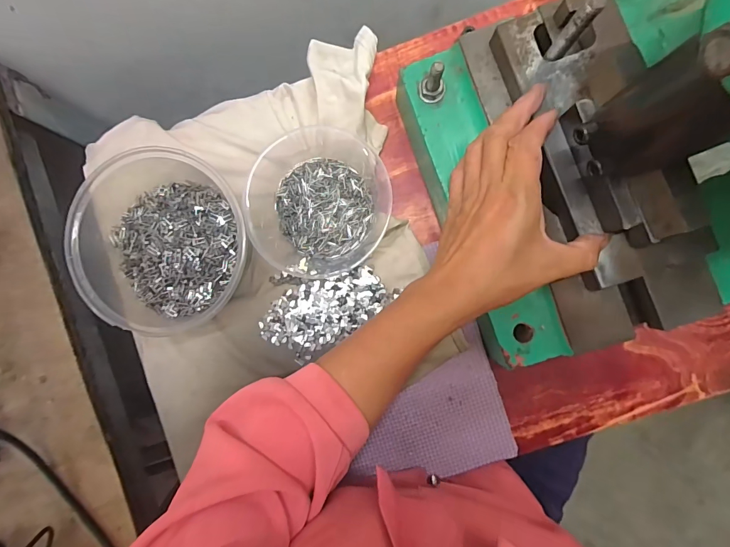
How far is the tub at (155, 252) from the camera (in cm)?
31.4
